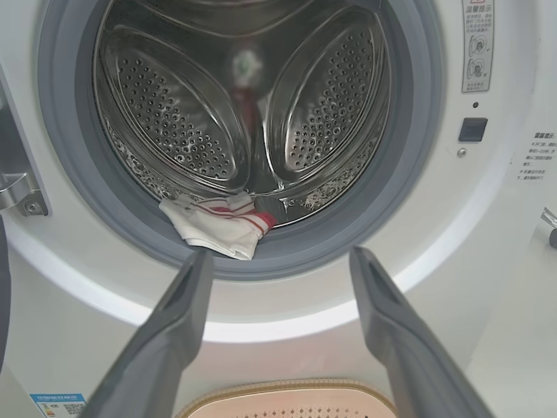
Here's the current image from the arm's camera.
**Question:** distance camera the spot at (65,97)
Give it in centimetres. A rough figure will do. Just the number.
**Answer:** 26

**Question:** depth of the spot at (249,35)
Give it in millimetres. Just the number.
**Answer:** 524

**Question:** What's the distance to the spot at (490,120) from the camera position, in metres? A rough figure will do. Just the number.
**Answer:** 0.30

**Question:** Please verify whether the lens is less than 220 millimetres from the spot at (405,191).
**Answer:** no

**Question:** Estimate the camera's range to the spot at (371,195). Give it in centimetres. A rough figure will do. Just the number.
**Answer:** 34

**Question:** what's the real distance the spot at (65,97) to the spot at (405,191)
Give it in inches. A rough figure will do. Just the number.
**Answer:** 12

